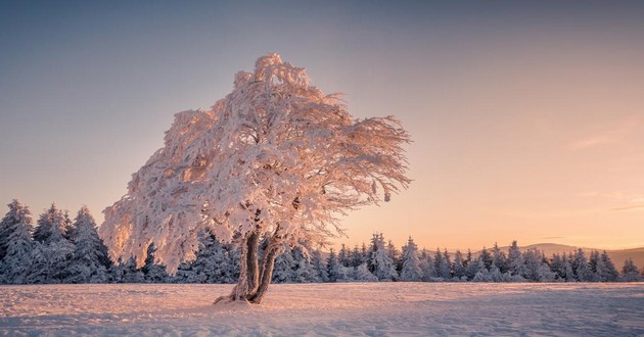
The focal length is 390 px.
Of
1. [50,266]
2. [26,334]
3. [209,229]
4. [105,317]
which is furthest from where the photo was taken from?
[50,266]

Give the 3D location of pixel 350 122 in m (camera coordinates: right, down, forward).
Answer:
(1.20, -1.98, 16.58)

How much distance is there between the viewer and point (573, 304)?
16.5 m

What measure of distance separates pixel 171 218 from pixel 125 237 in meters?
4.01

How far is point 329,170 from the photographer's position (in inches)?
641

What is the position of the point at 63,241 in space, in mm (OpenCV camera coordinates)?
(-30230, 8560, 45656)

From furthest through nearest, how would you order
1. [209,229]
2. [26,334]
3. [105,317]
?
[209,229] → [105,317] → [26,334]

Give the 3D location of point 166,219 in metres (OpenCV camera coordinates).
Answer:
(-5.12, 1.66, 12.81)

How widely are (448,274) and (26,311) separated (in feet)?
224

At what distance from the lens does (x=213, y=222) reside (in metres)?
15.7

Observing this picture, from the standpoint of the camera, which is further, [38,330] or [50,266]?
[50,266]

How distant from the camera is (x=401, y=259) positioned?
68625 millimetres

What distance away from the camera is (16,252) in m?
45.8

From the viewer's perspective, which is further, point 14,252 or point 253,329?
point 14,252

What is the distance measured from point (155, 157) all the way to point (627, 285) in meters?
33.9

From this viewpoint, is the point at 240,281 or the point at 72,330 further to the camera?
the point at 240,281

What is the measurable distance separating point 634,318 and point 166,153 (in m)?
17.7

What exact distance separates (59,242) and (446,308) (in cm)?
4649

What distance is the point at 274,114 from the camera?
51.6 feet

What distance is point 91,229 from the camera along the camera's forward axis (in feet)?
161

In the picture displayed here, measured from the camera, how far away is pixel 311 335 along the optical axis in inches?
369

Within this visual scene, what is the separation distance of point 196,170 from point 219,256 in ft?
121

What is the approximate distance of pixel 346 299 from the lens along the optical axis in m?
21.0
